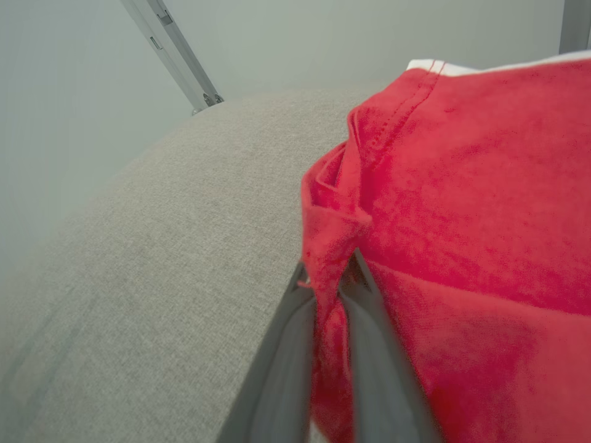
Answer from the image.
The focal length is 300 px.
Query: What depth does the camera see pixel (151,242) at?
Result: 26.9 centimetres
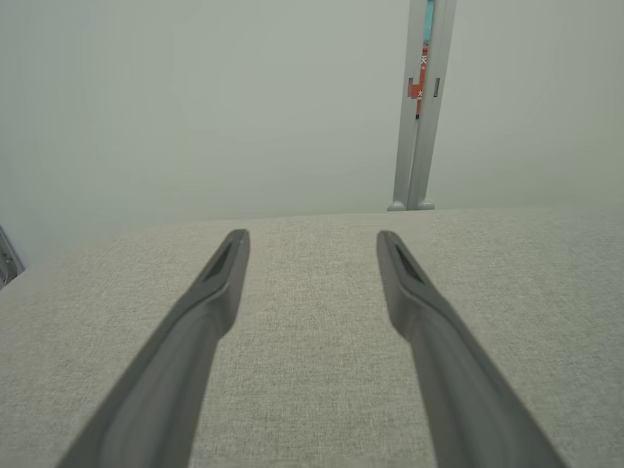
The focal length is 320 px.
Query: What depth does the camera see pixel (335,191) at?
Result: 72.0 centimetres
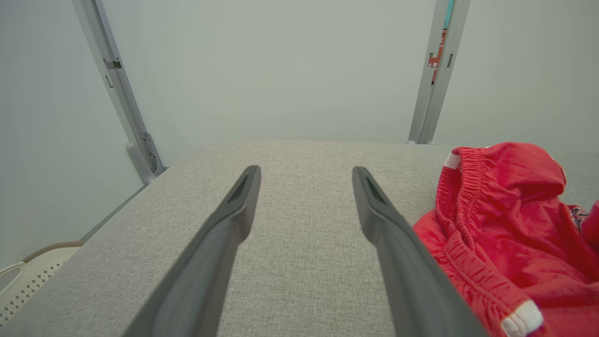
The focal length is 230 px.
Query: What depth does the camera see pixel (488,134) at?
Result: 69.7 centimetres
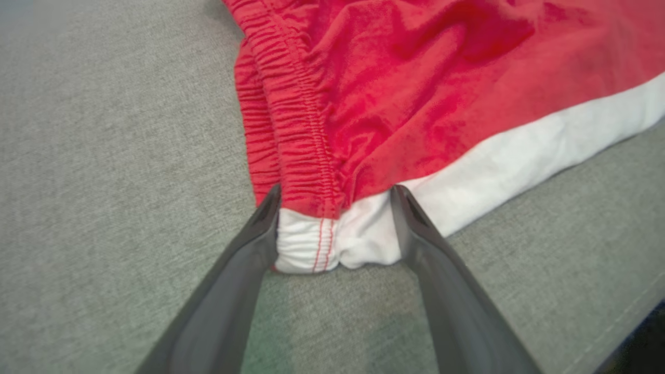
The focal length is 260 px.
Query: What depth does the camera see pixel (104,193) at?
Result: 10.4 centimetres
